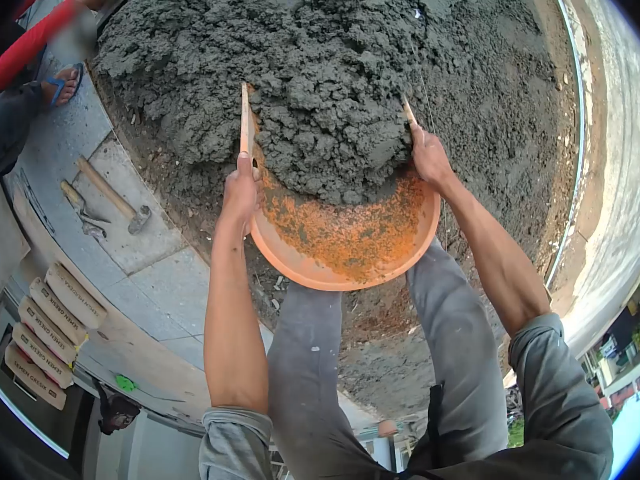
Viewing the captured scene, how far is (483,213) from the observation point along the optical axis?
29.7 centimetres

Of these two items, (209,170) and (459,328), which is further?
(209,170)

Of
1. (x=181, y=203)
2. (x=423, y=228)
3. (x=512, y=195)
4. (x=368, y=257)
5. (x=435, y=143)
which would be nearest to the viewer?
(x=435, y=143)

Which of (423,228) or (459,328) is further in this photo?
(423,228)

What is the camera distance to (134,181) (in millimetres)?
505

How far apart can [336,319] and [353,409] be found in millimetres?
1840

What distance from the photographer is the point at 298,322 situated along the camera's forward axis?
0.451 metres

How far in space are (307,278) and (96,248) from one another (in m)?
0.819

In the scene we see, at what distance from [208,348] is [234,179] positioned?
24.1cm

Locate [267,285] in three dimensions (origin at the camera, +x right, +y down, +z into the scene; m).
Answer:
(-0.180, 0.158, 0.824)

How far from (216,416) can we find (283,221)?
0.369 m

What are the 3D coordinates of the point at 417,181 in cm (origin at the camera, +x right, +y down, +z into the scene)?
(19.5, -11.7, 45.8)

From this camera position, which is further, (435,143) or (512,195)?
(512,195)

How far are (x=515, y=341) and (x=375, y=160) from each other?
13.87 inches

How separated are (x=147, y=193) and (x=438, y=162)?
0.669 meters

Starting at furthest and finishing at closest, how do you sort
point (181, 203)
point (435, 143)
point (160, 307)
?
1. point (160, 307)
2. point (181, 203)
3. point (435, 143)

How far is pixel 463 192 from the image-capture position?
0.322 metres

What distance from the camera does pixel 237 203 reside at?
0.335m

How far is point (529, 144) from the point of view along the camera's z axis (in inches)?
22.83

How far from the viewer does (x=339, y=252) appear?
1.694ft

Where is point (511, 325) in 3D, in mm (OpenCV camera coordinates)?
(253, 112, 238)

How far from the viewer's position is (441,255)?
18.45 inches

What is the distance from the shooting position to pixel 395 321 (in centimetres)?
104.3
